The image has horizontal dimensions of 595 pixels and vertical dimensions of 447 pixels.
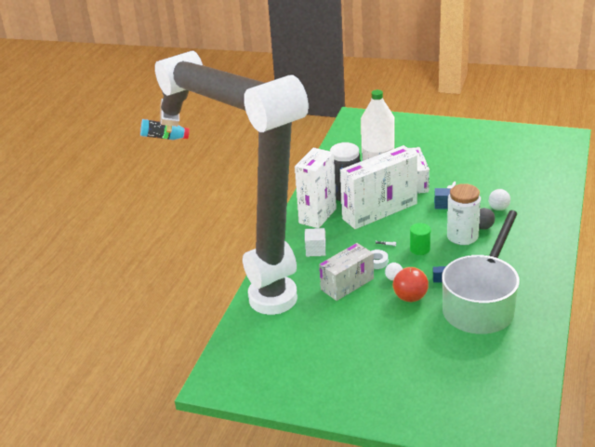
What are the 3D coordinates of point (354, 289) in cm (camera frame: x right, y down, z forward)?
(13.8, 15.9, 220.5)

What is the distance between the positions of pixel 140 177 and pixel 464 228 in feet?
7.724

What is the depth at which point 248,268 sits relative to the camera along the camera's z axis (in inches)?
83.81

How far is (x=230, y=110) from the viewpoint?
483.0cm

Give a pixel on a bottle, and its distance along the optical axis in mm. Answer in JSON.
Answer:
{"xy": [160, 130], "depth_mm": 2424}

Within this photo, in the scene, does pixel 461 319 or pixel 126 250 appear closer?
pixel 461 319

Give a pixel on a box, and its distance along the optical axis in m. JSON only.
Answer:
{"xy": [347, 271], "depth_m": 2.157}

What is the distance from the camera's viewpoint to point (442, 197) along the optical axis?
2.449 meters

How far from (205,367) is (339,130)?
1089 mm

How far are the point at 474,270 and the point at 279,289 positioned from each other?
46.4 cm

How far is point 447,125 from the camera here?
9.329ft

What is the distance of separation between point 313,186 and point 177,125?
1.289 ft

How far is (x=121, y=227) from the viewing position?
398.9cm

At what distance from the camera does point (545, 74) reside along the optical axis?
16.194 ft

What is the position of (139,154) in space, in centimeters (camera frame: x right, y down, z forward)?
(-78.0, -34.3, 450.8)

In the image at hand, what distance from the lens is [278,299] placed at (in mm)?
2143

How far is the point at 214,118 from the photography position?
15.629 feet

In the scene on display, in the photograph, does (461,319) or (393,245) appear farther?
(393,245)

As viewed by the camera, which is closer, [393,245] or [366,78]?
[393,245]
